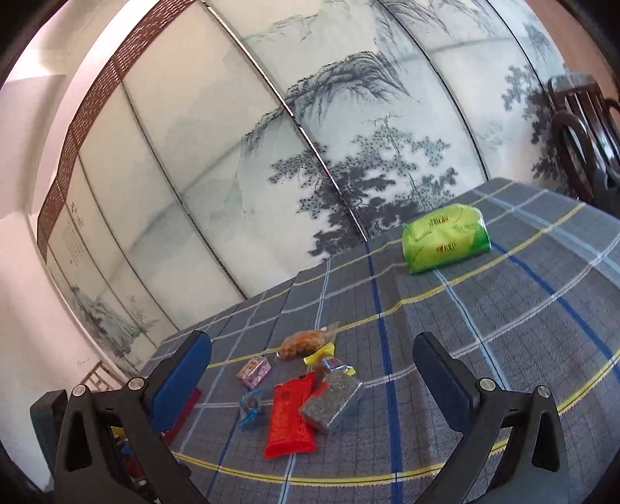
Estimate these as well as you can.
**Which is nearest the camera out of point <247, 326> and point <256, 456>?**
point <256, 456>

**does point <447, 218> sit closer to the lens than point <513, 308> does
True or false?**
false

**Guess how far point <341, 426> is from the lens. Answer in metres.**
0.193

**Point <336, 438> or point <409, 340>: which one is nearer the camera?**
point <336, 438>

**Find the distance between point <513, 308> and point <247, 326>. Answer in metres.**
0.521

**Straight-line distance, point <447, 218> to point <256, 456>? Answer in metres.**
0.411

